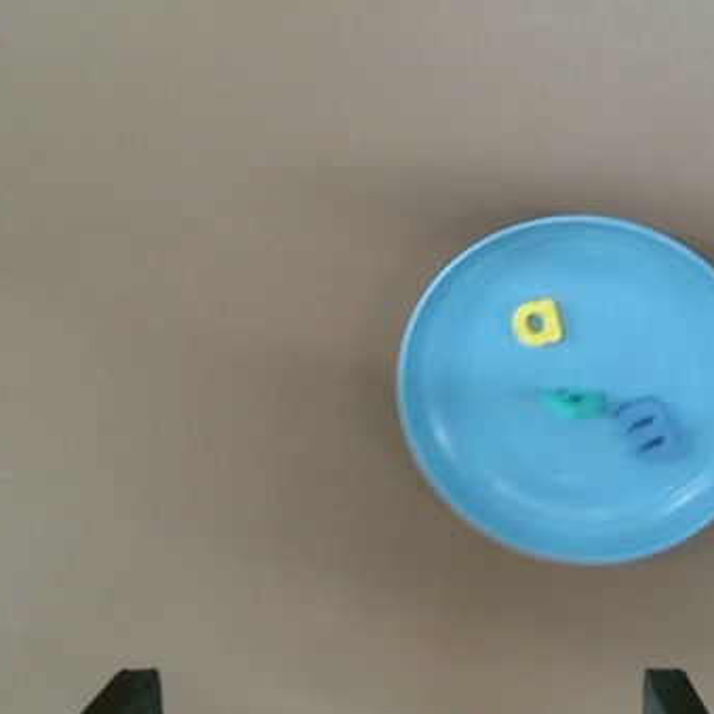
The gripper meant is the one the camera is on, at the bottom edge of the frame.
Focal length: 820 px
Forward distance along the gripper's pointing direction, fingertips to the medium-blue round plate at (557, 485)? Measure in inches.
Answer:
12.0
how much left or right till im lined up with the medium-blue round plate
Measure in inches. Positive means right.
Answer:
2.6
